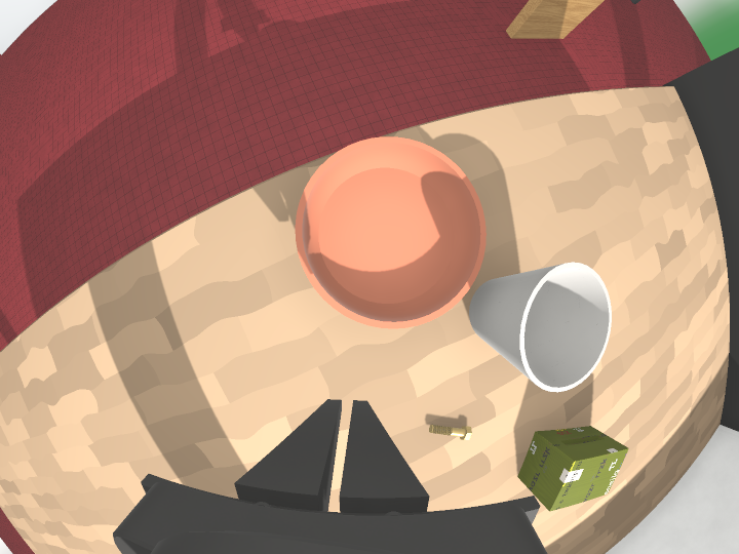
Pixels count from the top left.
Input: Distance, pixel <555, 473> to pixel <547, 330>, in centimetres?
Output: about 14 cm
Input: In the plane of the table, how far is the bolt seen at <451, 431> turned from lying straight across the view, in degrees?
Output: about 17 degrees
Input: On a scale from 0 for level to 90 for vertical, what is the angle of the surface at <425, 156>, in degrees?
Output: about 83 degrees
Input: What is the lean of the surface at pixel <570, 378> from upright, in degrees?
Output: about 8 degrees
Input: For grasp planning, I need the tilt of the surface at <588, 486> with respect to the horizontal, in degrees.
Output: about 0 degrees
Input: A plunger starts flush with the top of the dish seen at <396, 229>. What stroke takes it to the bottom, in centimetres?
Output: about 3 cm
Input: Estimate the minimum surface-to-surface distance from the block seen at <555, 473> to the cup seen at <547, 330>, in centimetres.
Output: about 11 cm
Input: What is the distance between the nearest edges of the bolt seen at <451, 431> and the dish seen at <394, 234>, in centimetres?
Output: about 10 cm
